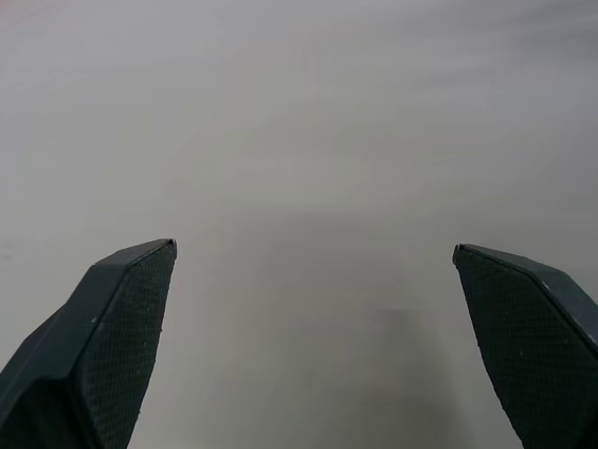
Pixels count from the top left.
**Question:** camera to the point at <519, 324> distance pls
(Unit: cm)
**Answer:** 7.6 cm

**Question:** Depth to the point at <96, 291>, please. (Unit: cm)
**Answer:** 6.7 cm

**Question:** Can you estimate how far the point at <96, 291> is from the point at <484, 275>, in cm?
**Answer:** 7.4 cm

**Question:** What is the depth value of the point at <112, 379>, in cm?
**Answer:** 6.4 cm

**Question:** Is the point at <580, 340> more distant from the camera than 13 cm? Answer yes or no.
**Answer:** no

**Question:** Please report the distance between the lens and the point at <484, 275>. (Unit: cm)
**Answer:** 8.7 cm

